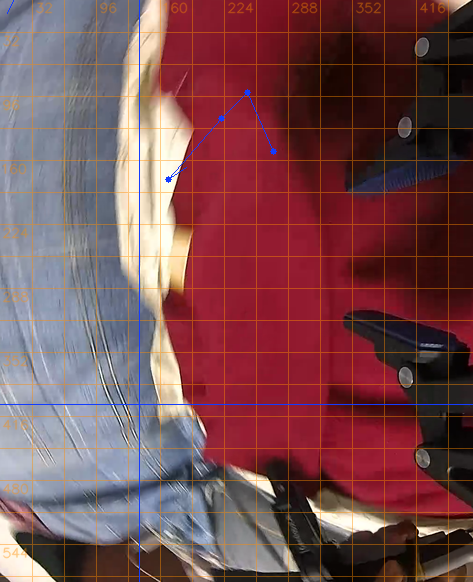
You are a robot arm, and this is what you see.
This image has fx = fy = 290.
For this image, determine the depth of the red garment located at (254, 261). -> 17 cm.
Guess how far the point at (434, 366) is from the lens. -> Depth: 7 cm.
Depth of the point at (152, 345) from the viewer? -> Looks like 35 cm.
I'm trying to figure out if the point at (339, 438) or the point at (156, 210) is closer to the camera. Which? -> the point at (339, 438)
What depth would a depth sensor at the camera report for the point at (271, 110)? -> Roughly 12 cm.
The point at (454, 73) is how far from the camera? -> 4 cm or so.
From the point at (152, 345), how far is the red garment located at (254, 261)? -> Somewhere around 23 cm.
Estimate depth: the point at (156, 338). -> The camera is 35 cm from the point at (156, 338).
